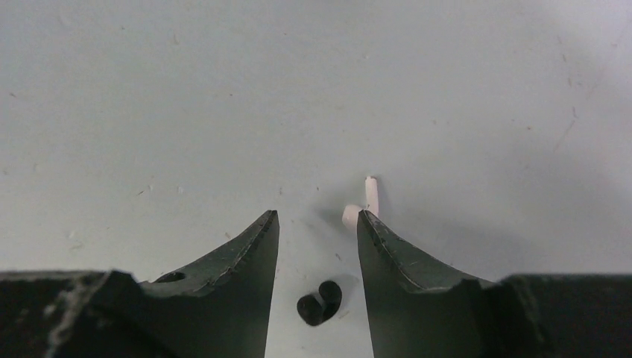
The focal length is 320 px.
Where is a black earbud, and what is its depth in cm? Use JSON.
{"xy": [317, 305], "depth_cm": 17.5}
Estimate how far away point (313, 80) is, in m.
0.16
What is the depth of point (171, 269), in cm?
16.2
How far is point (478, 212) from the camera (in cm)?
19.8
